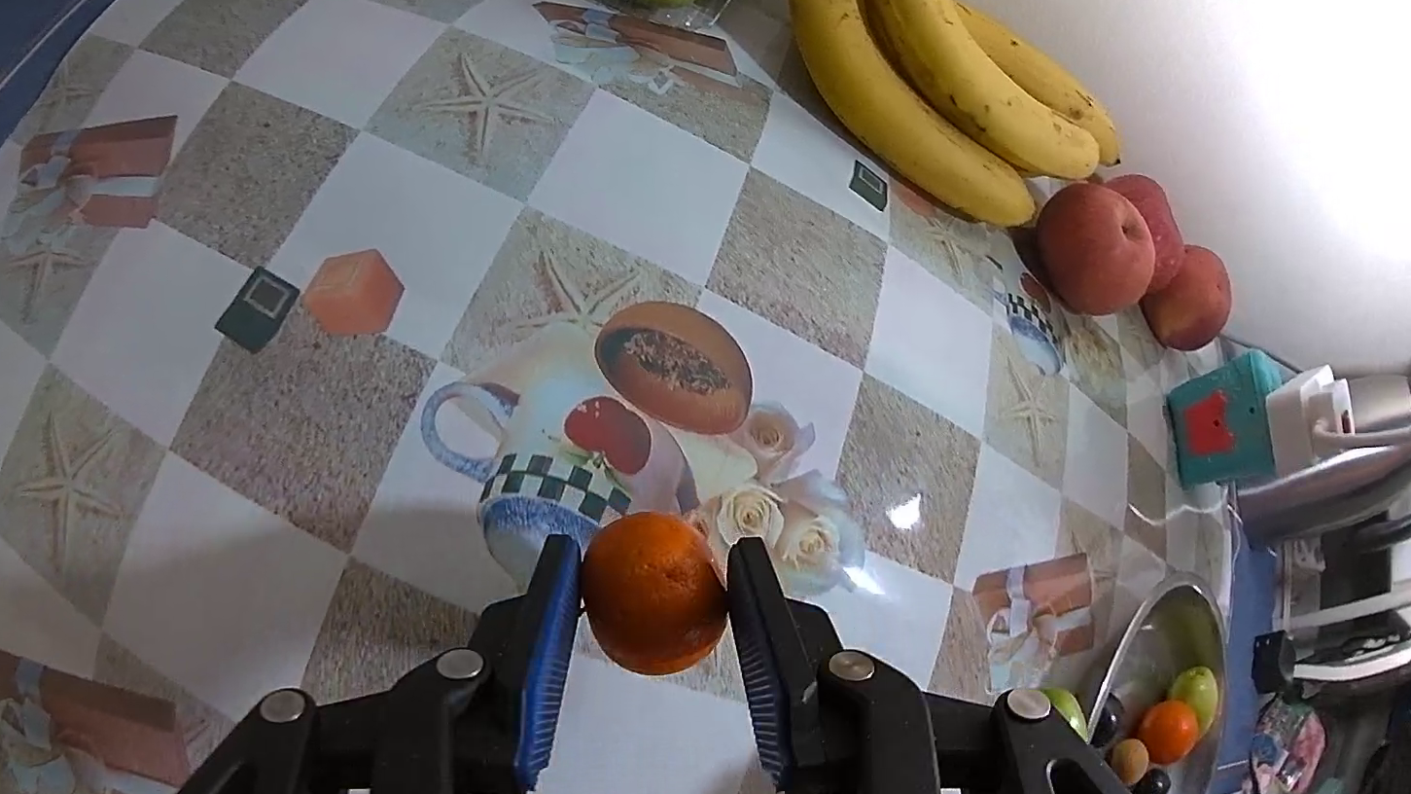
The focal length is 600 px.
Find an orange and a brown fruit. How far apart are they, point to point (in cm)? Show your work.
Orange: at (655, 602), depth ≈ 10.9 cm
Brown fruit: at (1093, 237), depth ≈ 23.3 cm
Gap in the image plane ≈ 25.4 cm
Depth gap = 23.3 - 10.9 = 12.4 cm
Distance = √(gap in the image plane² + depth gap²) = √(25.4² + 12.4²) = 28.3 cm
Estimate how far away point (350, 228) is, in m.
0.167
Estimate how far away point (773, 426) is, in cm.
19.3
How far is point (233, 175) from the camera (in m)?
0.158
